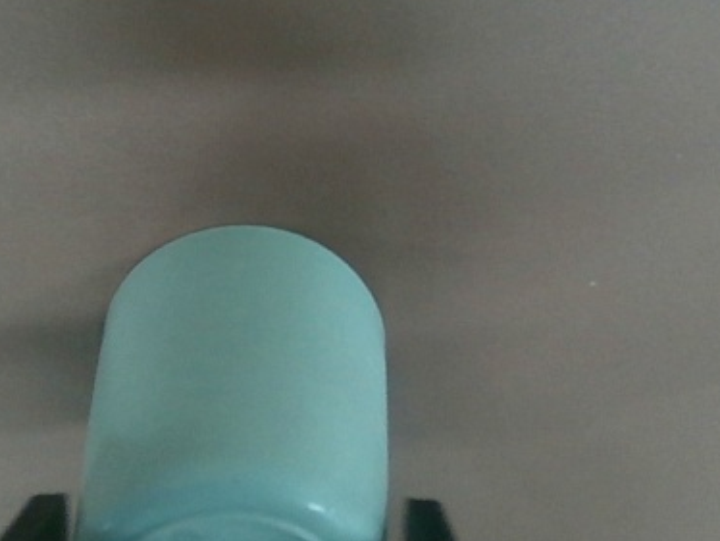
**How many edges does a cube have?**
A cube has 12 edges.

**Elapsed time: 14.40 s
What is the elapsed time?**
The elapsed time is 14.40 s.

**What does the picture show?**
A smooth, rounded mint-green object, possibly a cup, sits on a plain grey-brown surface with dark gripper tips at the bottom edge.

**distance from camera to the mint cup seen at (239, 430)? A rough figure will do.**
126mm

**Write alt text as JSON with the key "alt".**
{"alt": "Glossy mint-green cylindrical object on a plain grey-brown surface, with dark gripper tips on either side"}

